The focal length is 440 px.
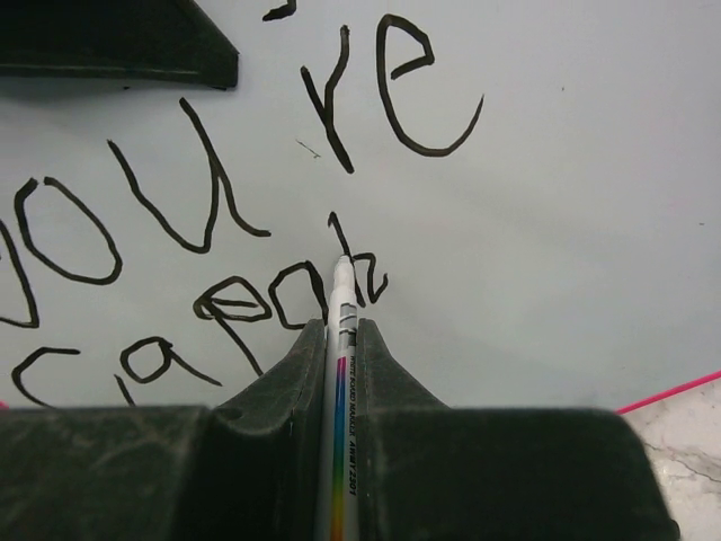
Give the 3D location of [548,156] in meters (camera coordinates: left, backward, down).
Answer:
(-0.079, -0.188, -0.050)

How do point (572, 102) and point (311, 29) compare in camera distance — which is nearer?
point (311, 29)

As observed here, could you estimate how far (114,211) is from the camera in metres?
0.169

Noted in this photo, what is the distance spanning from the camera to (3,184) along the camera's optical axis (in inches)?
6.22

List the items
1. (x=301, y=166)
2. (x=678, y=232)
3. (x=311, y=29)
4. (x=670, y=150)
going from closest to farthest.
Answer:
(x=311, y=29), (x=301, y=166), (x=670, y=150), (x=678, y=232)

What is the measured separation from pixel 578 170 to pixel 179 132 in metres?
0.165

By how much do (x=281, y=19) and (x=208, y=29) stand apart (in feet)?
0.080

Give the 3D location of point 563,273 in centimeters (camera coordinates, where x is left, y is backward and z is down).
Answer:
(-10.0, -22.0, 0.0)

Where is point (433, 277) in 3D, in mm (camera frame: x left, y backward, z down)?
(-33, -208, 2)

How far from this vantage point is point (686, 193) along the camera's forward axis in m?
0.209

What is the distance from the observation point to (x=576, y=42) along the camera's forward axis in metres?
0.167

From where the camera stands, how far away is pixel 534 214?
201mm

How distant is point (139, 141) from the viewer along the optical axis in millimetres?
159

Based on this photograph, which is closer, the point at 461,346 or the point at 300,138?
the point at 300,138

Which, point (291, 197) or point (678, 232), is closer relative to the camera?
point (291, 197)

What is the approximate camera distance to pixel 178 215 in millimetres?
174

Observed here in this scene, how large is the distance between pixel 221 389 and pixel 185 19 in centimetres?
16.0

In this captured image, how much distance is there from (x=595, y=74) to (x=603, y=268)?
0.095 meters

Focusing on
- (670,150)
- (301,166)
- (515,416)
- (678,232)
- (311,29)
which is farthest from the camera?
(678,232)

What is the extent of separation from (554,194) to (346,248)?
9.6 cm

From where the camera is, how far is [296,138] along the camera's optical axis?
168mm

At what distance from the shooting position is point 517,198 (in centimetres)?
19.5

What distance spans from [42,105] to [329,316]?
0.398 ft
